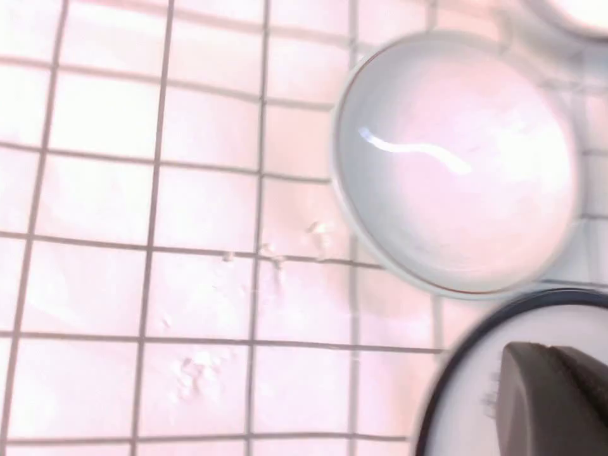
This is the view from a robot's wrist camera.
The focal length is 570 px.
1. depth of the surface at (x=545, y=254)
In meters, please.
Its depth is about 0.325 m.
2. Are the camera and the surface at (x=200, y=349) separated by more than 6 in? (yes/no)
Yes
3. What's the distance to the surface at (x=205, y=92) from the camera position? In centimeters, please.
Estimated at 29.6 cm.
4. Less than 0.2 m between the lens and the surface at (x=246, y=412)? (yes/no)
No
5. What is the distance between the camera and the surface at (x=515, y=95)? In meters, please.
It's about 0.350 m away.
